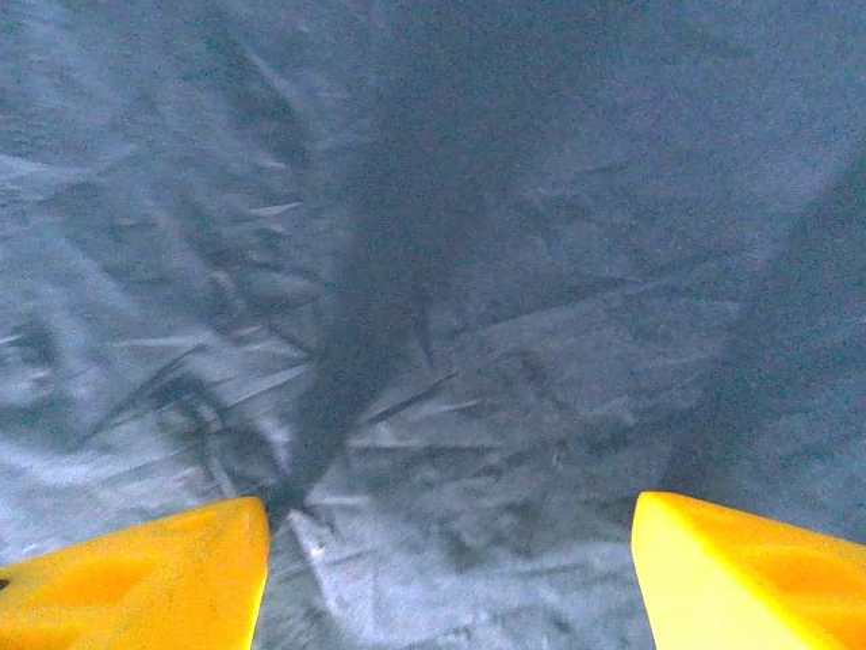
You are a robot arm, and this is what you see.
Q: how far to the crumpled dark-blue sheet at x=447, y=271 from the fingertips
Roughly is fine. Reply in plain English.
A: I estimate 4 cm.
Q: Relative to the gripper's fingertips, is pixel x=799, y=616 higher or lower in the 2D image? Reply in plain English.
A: In the 2D image, pixel x=799, y=616 appears lower than the gripper's fingertips.
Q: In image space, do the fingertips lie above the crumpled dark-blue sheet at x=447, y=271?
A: No.
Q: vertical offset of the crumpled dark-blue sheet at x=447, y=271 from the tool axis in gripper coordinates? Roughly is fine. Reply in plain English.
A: The gripper should go 4 cm up.
